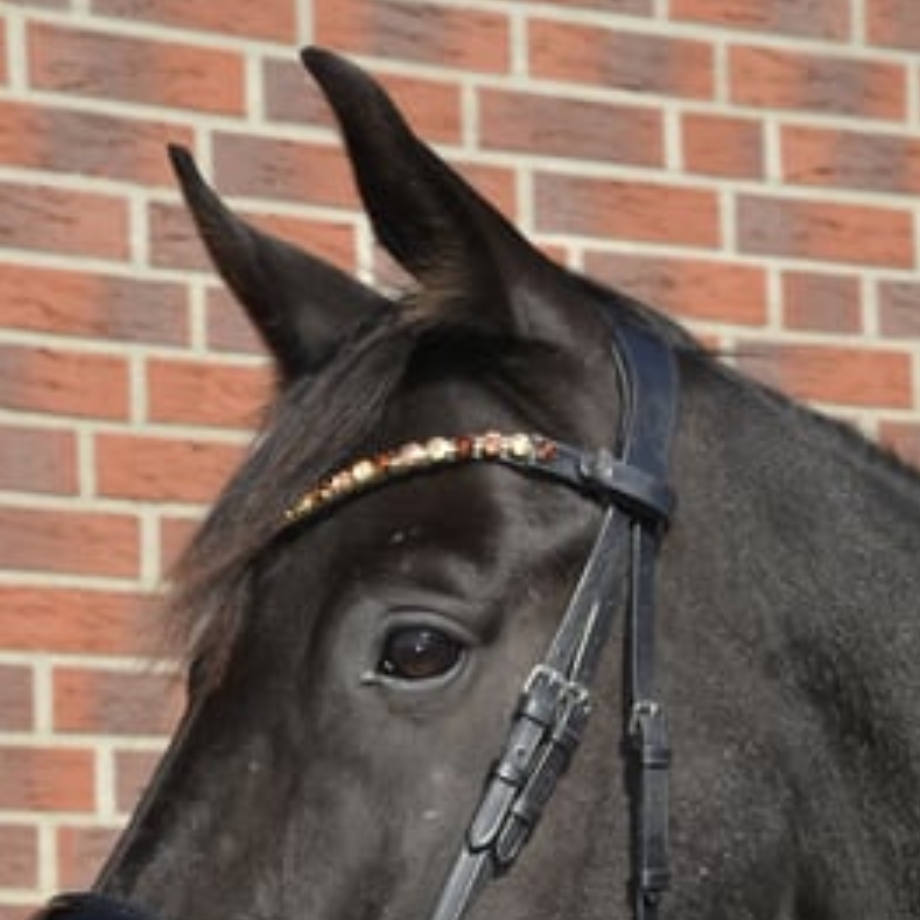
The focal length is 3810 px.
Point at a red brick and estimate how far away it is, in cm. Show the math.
Position in the image: (134, 68)
Opposite edges: (26, 50), (243, 85)
Span in the image = √((243 − 26)² + (85 − 50)²) = 220 px
True span ≈ 23.5 cm
Depth = focal length × true span / span in the image = 3810 × 23.5 / 220 = 407.0 cm
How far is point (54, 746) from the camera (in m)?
4.008
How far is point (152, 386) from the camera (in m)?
4.086
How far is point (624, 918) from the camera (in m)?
2.964
